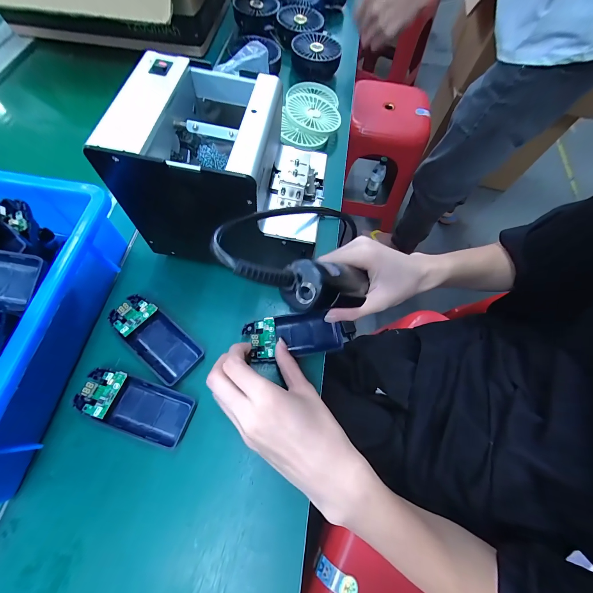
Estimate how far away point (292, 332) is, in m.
0.28
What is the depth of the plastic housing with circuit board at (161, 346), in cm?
27.1
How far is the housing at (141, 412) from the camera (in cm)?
24.7
